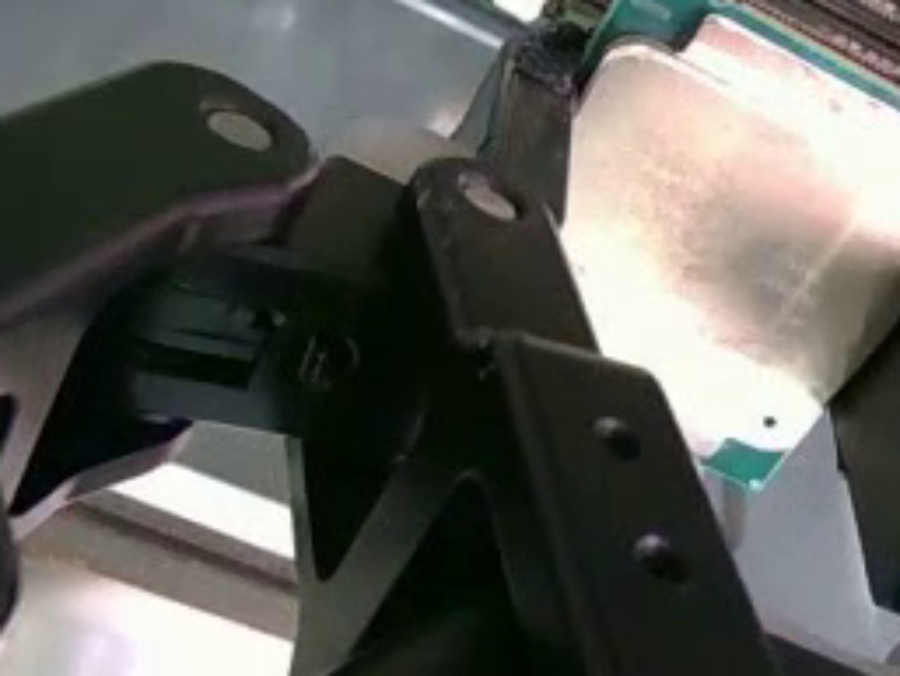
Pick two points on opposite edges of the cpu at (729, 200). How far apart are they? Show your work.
True size ≈ 4.3 cm
Edges: (586, 82), (883, 327)
Apparent size = √((883 - 586)² + (327 - 82)²) = 385 px
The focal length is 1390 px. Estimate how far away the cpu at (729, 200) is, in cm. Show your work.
Depth = focal length × true size / apparent size = 1390 × 4.3 / 385 = 15.5 cm
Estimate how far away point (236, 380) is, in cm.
11.1
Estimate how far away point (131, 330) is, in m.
0.104
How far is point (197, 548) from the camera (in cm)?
14.8
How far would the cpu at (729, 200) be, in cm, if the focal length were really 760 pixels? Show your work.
Depth = focal length × true size / apparent size = 760 × 4.3 / 385 = 8.5 cm
